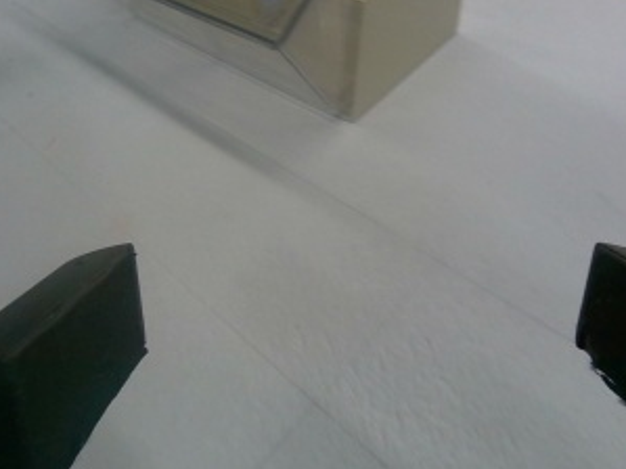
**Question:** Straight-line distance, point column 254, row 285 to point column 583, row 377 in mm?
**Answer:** 155mm

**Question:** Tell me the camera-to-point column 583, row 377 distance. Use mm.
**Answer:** 189mm

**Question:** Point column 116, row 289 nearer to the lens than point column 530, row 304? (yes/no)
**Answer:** yes

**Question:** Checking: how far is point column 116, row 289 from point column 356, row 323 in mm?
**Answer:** 149mm

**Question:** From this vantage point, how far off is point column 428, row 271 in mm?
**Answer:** 227mm

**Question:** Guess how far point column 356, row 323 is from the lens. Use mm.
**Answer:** 216mm

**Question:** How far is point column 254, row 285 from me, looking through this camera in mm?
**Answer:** 235mm

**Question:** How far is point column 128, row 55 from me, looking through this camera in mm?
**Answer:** 378mm

